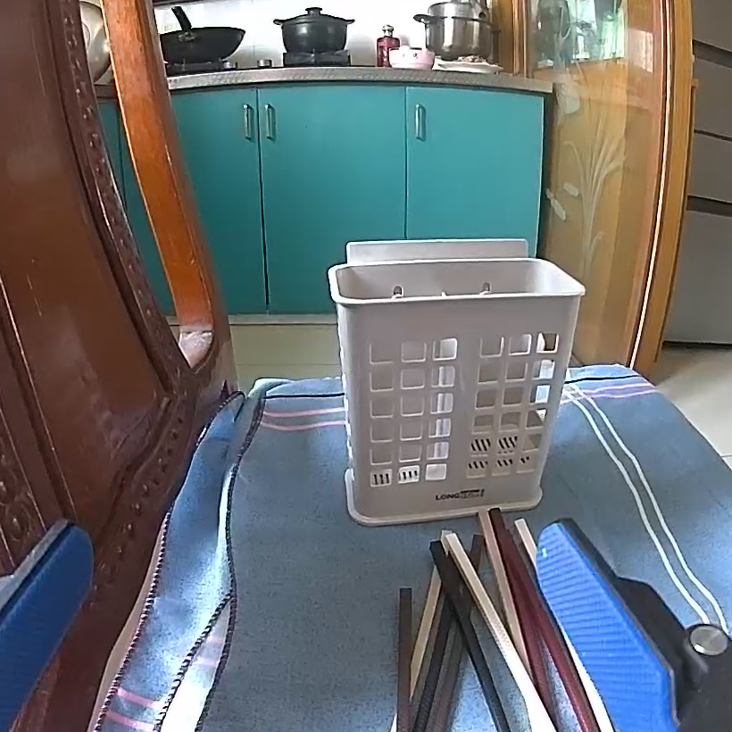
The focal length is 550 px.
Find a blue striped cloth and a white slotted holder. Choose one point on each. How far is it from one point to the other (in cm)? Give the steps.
Blue striped cloth: pixel (647, 511), depth ~ 31.4 cm
White slotted holder: pixel (455, 386), depth ~ 29.8 cm
Offset in the image plane ~ 17.2 cm
Depth offset = 31.4 - 29.8 = 1.6 cm
Straight-line distance = sqrt(offset in the image plane**2 + depth offset**2) = sqrt(17.2**2 + 1.6**2) = 17.3 cm
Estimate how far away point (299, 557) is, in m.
0.310
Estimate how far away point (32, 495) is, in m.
0.171
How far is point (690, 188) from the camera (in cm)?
127.3
